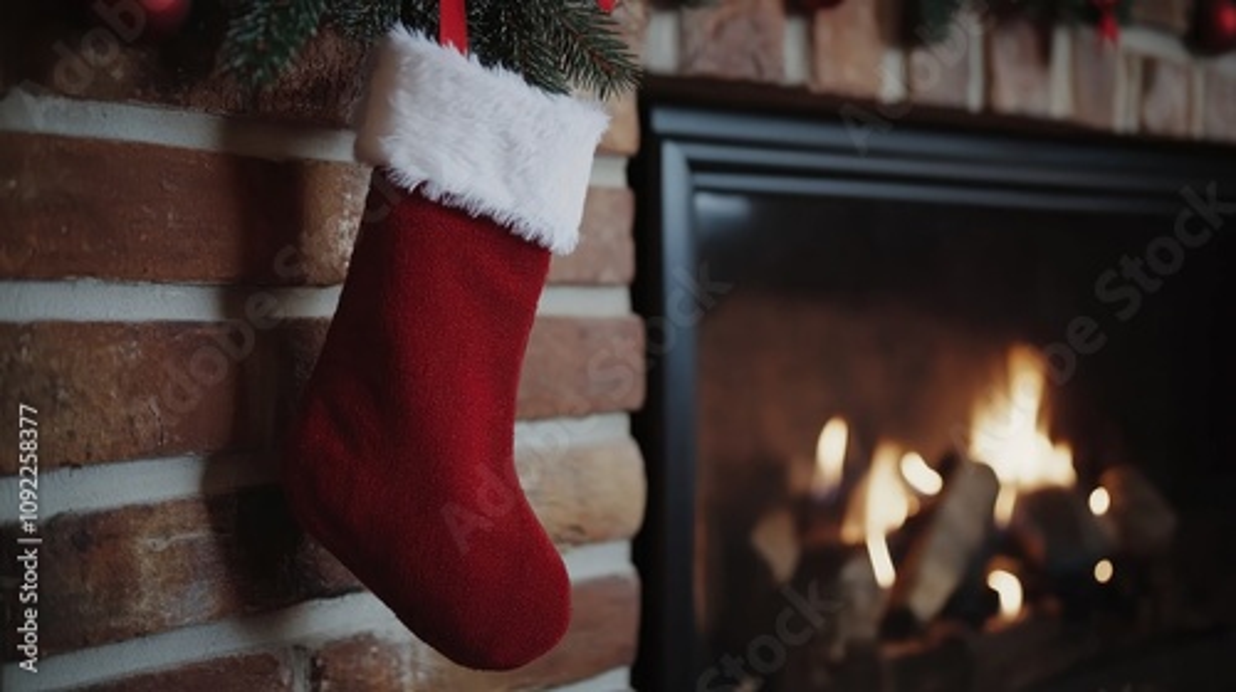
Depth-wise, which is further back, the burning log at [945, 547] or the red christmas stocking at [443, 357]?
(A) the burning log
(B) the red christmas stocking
A

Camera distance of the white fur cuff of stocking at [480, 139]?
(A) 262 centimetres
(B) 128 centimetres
B

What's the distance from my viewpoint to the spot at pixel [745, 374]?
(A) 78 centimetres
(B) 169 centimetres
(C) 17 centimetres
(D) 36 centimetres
B

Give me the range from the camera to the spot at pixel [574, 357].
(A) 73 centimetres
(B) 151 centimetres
B

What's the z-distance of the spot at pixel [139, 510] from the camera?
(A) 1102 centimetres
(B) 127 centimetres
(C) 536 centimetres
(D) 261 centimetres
B

